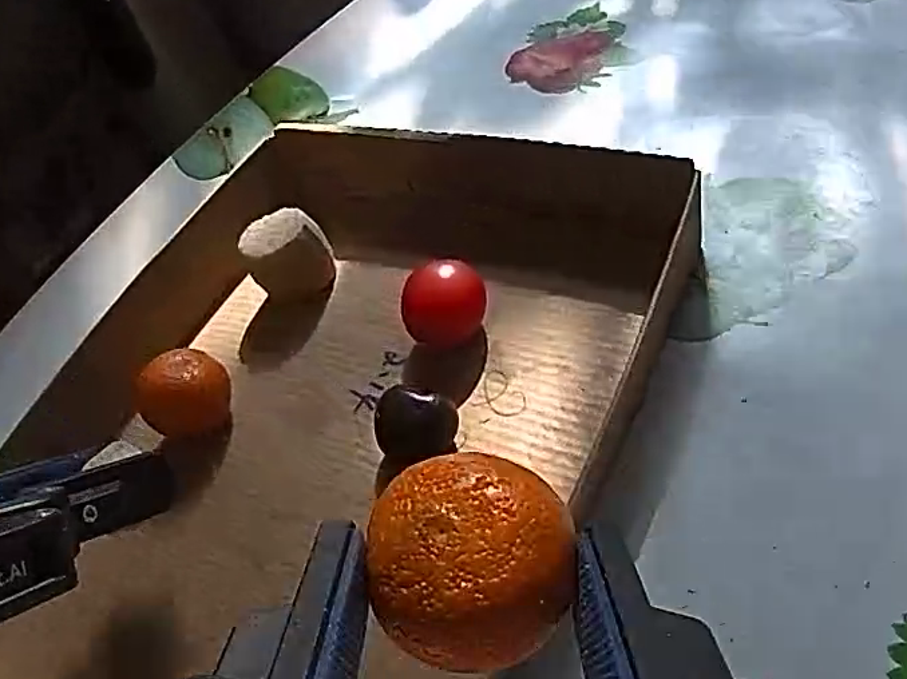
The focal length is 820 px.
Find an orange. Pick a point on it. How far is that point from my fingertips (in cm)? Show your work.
Where the fingertips would meet: pixel (467, 556), depth ≈ 12.9 cm
Orange: pixel (470, 539), depth ≈ 11.3 cm
Forward = object depth - fingertip depth = 11.3 - 12.9 = -1.6 cm
Right of the fingertips ≈ 0.0 cm
Down from the fingertips ≈ -0.7 cm
Total distance = √(forward² + right² + down²) = √((-1.6)² + 0.0² + (-0.7)²) = 1.7 cm
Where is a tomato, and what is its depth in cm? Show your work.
Pixel: (447, 297)
Edge pixels: (444, 259), (444, 345)
Apparent span = 345 - 259 = 86 px
True span ≈ 2.9 cm
Depth = focal length · true span / apparent span = 820 · 2.9 / 86 = 27.7 cm
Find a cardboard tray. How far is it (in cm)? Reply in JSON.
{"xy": [581, 243], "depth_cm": 30.7}
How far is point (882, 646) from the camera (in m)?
0.182
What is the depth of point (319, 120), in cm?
42.4
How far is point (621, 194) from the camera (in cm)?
29.2
